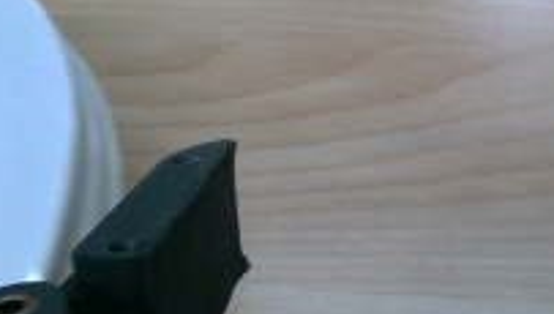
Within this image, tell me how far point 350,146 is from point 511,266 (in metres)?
0.06

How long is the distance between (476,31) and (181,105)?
10.0 cm

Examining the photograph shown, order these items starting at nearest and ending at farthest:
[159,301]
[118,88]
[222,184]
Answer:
[159,301] → [222,184] → [118,88]

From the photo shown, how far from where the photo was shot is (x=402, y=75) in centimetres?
18.5

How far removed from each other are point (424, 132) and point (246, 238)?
59 millimetres

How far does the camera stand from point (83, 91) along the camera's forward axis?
0.472 ft

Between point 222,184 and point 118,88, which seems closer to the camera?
point 222,184

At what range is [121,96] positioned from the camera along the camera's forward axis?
210 mm

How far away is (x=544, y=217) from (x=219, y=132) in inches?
3.94

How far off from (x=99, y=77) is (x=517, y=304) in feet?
0.52

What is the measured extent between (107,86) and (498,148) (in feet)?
0.43

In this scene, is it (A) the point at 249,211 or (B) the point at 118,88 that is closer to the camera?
(A) the point at 249,211

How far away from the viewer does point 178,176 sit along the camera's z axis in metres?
0.09

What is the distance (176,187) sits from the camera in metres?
0.09

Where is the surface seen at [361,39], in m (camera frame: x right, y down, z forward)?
(0.029, -0.040, 0.199)

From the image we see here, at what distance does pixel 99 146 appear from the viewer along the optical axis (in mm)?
139

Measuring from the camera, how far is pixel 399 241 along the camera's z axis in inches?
6.03

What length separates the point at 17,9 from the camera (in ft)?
0.50

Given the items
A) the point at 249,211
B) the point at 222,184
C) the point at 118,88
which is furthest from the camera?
the point at 118,88

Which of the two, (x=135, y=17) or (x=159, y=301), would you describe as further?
(x=135, y=17)

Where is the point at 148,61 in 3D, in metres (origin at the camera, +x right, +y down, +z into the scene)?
(-0.043, -0.034, 0.217)

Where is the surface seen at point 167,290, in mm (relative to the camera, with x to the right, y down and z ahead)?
(-12, 16, 74)

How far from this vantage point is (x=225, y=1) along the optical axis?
227mm
